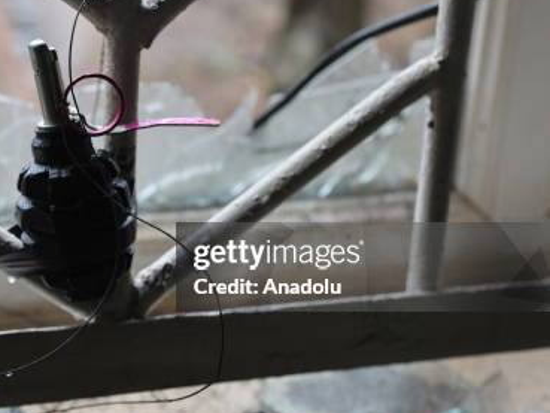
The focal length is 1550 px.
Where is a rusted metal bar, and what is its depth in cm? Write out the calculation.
Location: (295, 172)
Opposite edges: (134, 312), (435, 64)
Apparent size = √((435 - 134)² + (312 - 64)²) = 390 px
True size ≈ 17.0 cm
Depth = focal length × true size / apparent size = 1550 × 17.0 / 390 = 67.6 cm
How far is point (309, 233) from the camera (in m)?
0.733
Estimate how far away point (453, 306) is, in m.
0.712
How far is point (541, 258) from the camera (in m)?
0.728
